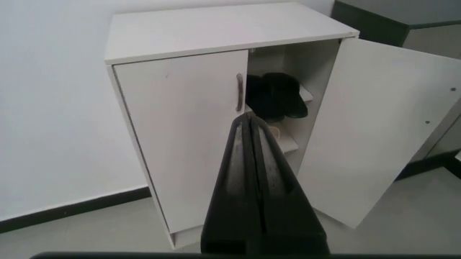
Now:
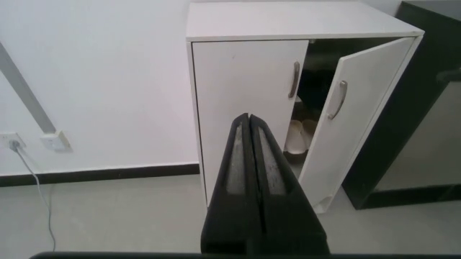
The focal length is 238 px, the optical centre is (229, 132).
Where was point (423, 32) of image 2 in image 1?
[358, 32]
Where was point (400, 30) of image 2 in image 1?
[337, 32]
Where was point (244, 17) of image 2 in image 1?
[175, 29]
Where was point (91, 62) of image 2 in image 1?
[0, 91]
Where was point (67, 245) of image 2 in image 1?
out of view
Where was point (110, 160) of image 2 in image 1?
[50, 198]
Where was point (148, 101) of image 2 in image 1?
[84, 128]
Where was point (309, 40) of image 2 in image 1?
[249, 50]
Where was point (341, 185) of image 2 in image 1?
hidden
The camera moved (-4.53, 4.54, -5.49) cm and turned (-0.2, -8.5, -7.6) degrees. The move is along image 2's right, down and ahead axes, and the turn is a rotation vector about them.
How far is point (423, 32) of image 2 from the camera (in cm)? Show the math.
In image 1: (358, 32)
Lens distortion: small
Without the rotation = (358, 32) rotated by (0.2, 8.5, 7.6) degrees = (422, 43)
Shift in y = 43 − 32 = 11 px
Pixels from centre = 43 − 132 = -89 px
Depth = (focal length × move down − pixels from centre × move ahead) / shift = (238 × 4.54 − (-89) × (-5.49)) / 11 = (1080.52 − 488.61) / 11 = 591.91 / 11 = 53.8 cm
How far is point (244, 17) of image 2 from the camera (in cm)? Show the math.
In image 1: (175, 29)
Lens distortion: small
Without the rotation = (175, 29) rotated by (0.2, 8.5, 7.6) degrees = (225, 26)
Shift in x = 225 − 244 = -19 px
Pixels from centre = 225 − 229 = -4 px
Depth = (focal length × move right − pixels from centre × move ahead) / shift = (238 × (-4.53) − (-4) × (-5.49)) / (-19) = (-1078.14 − 21.96) / (-19) = -1100.1 / (-19) = 57.9 cm
